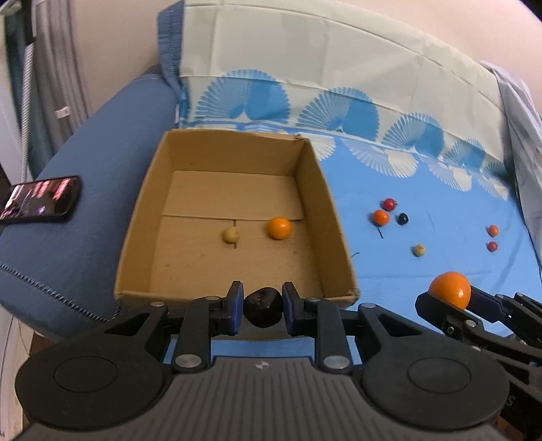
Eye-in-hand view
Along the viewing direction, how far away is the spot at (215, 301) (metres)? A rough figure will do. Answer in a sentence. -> Relative to the camera, the spot at (215, 301) sits at a depth of 0.10 metres.
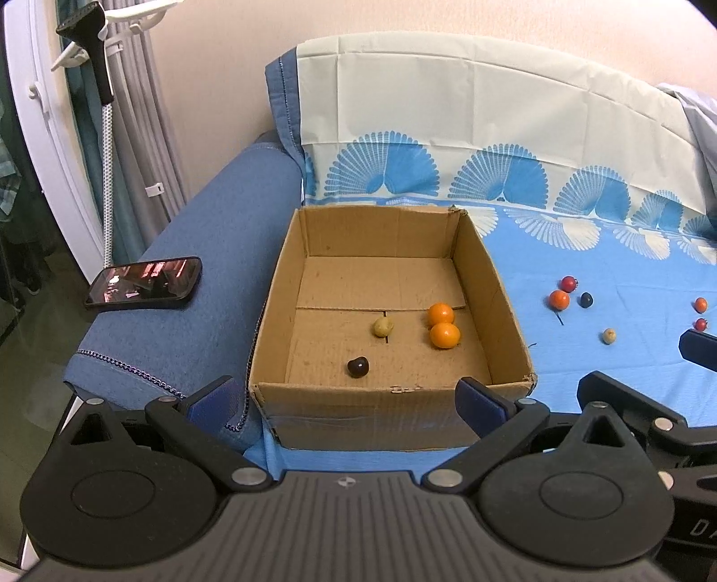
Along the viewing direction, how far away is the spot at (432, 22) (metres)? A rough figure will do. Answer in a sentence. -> Relative to the camera, the spot at (432, 22) sits at a depth of 0.62 metres.
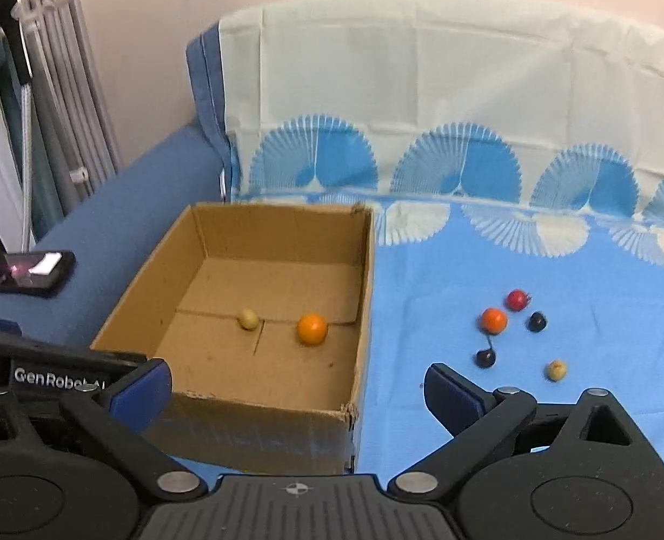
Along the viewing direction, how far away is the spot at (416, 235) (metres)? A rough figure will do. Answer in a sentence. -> Relative to the camera, the spot at (416, 235) sits at a depth of 0.73 metres.
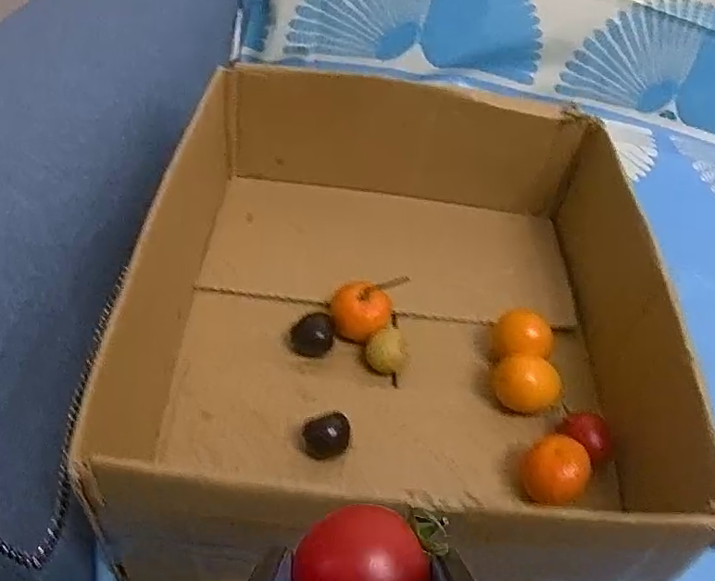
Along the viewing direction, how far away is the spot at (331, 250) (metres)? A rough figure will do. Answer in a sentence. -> Relative to the camera, the spot at (331, 250) sits at a depth of 0.50 metres.
